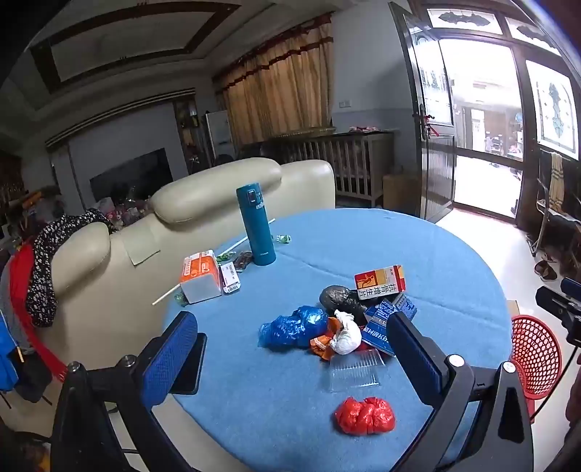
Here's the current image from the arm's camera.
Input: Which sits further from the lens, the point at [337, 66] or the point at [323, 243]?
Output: the point at [337, 66]
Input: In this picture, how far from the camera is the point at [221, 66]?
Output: approx. 3.25 meters
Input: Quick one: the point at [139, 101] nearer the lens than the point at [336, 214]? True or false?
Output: false
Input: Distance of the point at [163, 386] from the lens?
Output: approx. 0.07 meters
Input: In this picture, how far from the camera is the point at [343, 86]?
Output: approx. 2.27 meters
